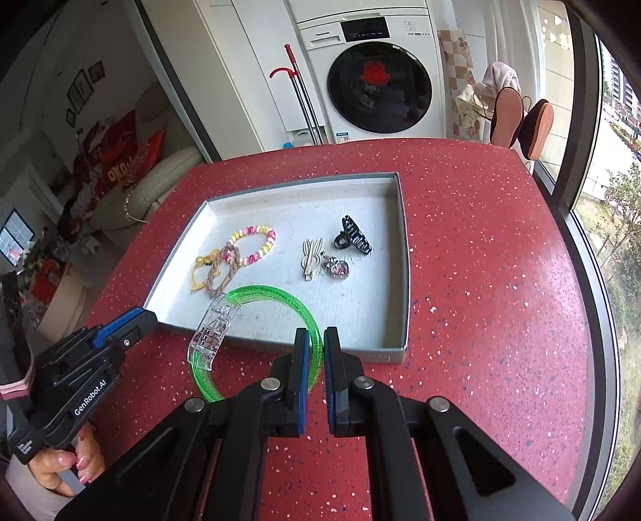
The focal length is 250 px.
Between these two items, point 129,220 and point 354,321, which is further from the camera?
point 129,220

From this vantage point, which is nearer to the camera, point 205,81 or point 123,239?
point 205,81

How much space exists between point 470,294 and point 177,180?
1263mm

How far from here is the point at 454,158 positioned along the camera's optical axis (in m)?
0.307

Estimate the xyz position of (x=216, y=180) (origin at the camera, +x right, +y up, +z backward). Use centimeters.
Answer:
(-21.1, 20.2, -47.9)

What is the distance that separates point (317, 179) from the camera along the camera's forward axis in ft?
0.969

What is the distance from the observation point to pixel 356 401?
2.82 inches

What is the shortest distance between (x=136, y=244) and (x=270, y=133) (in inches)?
37.13

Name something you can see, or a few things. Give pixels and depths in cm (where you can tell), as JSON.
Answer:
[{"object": "pale rabbit-shaped clip", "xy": [311, 258], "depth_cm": 25.9}, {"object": "round red speckled table", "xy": [480, 280], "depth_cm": 19.3}, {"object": "heart charm", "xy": [339, 267], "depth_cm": 23.8}, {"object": "green bangle", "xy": [280, 294]}]

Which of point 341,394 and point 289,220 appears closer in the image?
point 341,394

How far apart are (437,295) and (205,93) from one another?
3.891 ft

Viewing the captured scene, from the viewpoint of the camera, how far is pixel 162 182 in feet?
3.094

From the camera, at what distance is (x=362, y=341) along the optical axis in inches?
7.65

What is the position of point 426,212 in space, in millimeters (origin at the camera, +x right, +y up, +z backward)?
(131, 71, -261)

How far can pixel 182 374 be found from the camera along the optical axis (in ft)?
0.732

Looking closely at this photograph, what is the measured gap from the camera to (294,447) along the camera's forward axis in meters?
0.158

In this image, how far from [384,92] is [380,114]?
0.121 m

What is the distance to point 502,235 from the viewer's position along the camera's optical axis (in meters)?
0.211
